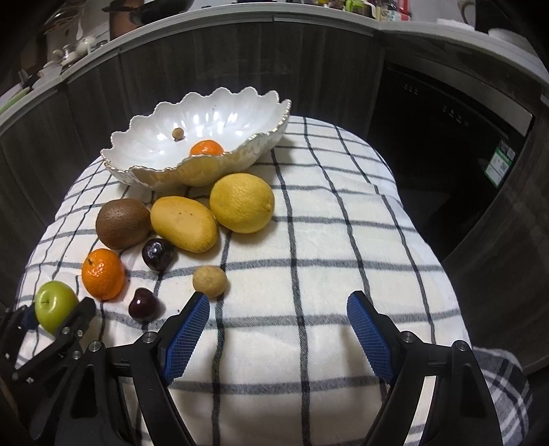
Taking depth into account, the spot at 261,133 and the spot at 261,115 are 15.6 cm apart.
Of the spot at 365,343 and the spot at 314,379, the camera is farther from the spot at 314,379.
The straight-line distance between the spot at 141,318 and the spot at 314,379 is 13.7 cm.
The distance separating the spot at 365,343 and the spot at 213,278 is roughly 11.3 cm.
The spot at 236,71 lies at roughly 57.7 cm from the camera.
The range from the camera to the spot at 141,318 is 13.1 cm.
In camera coordinates, the spot at 213,278 has a depth of 15.0 cm.
